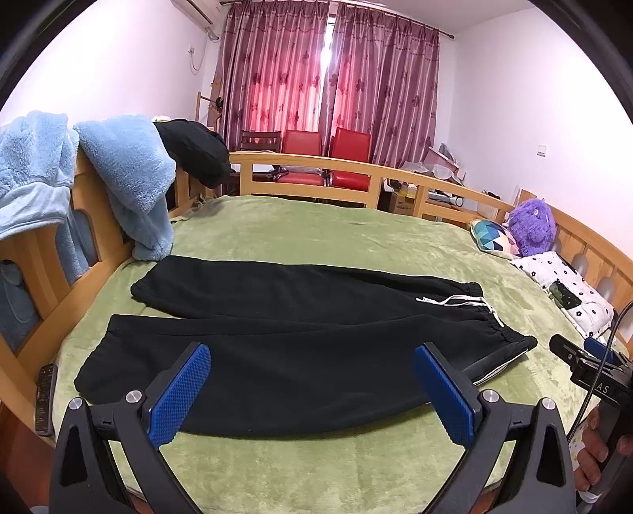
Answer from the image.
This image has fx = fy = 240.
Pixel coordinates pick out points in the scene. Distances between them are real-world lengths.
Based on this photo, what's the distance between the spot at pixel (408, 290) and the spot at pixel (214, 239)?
That's roughly 63cm.
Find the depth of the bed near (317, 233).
It's roughly 90cm from the lens.
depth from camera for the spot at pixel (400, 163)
234cm or so.
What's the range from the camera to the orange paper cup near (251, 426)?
I don't see the orange paper cup anywhere in the frame.
